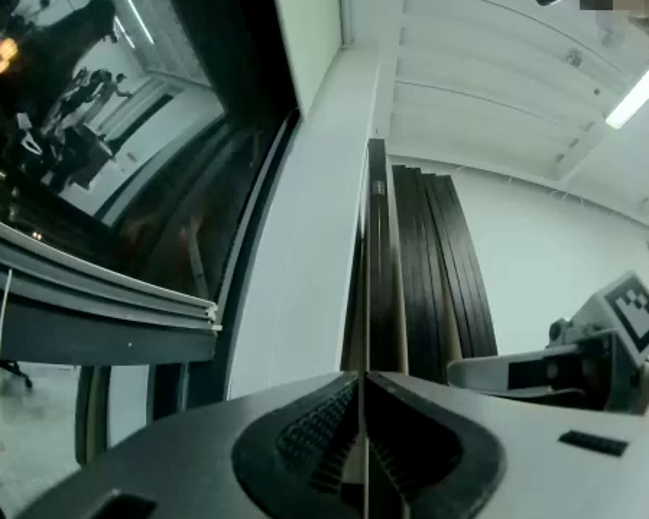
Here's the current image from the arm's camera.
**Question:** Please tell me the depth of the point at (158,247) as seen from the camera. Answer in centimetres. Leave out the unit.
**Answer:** 35.3

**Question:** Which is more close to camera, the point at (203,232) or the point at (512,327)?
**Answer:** point at (203,232)

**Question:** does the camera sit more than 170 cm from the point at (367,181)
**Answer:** No

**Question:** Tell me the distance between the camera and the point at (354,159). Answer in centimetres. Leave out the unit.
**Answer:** 66.1

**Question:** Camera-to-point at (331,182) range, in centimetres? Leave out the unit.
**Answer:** 63.9

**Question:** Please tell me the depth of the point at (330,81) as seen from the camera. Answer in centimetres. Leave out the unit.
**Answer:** 84.7

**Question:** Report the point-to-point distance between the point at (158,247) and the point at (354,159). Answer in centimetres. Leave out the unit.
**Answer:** 58.0

